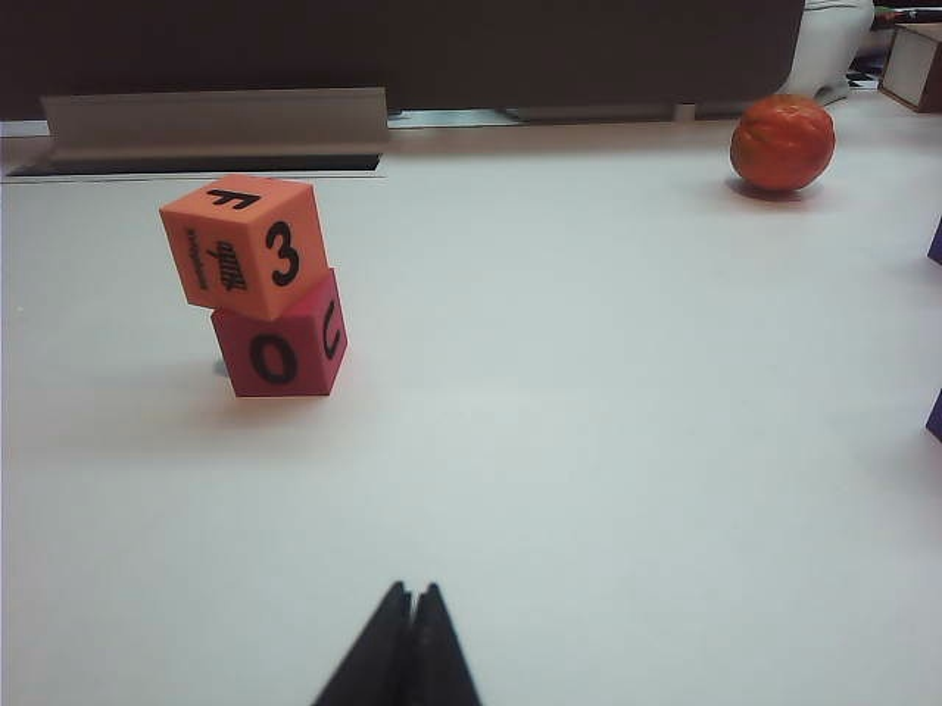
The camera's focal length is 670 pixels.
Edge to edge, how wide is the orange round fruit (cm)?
It's about 7.4 cm across.
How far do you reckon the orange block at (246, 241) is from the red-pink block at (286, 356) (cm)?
Around 6.5 cm.
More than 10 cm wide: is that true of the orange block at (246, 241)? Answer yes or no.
no
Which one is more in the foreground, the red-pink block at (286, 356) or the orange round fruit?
Looks like the red-pink block.
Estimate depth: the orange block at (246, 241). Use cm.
The depth is 30.0 cm.
